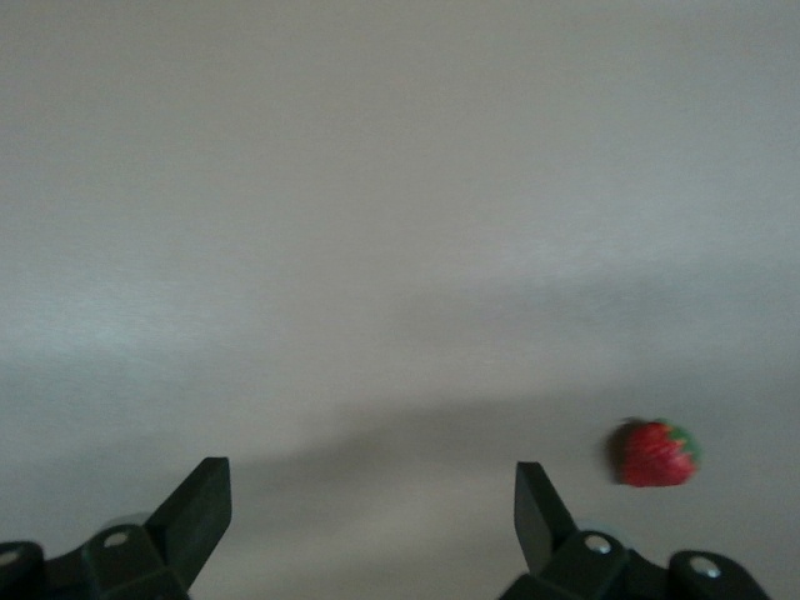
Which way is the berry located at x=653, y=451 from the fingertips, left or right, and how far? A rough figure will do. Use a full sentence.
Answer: To be in line with the berry located at x=653, y=451, the fingertips should slide 13cm to the right.
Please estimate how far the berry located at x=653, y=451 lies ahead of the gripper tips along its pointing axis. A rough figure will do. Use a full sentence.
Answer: The remaining forward travel before the fingers are even with the berry located at x=653, y=451 is 7cm.
